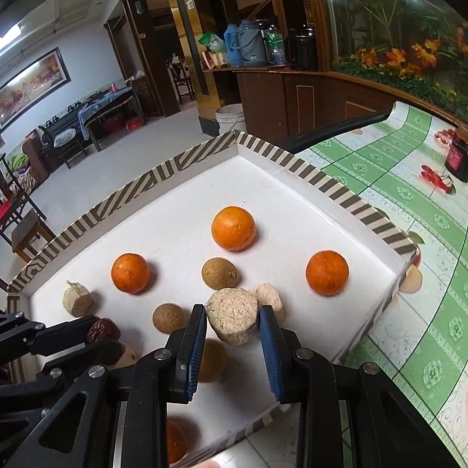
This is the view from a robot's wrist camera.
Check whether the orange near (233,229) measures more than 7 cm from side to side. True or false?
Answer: False
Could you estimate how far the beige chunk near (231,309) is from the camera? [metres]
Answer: 0.116
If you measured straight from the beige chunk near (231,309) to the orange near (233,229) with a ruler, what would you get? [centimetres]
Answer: 6.3
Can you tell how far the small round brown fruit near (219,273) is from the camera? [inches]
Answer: 5.8
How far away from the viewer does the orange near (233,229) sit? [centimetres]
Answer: 15.8
